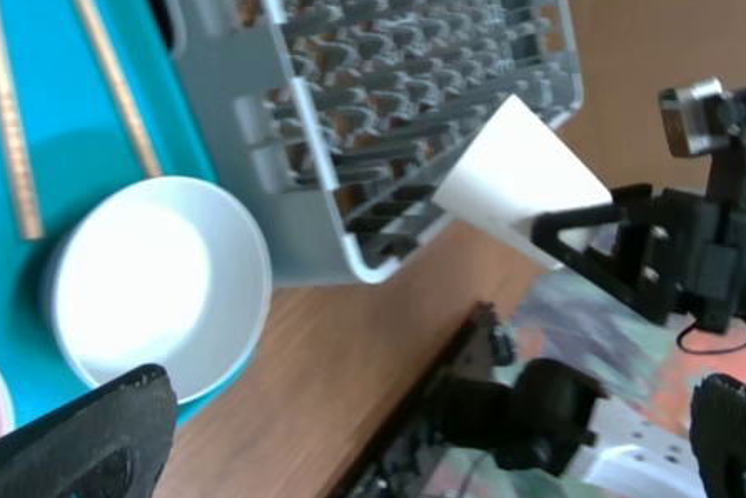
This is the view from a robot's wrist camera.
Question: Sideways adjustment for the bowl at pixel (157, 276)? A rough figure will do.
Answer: 7 in left

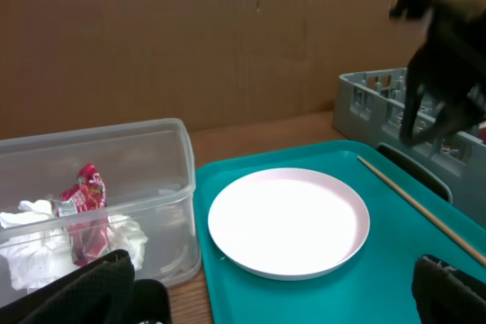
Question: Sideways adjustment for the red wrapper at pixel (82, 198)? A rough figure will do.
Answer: 9 in left

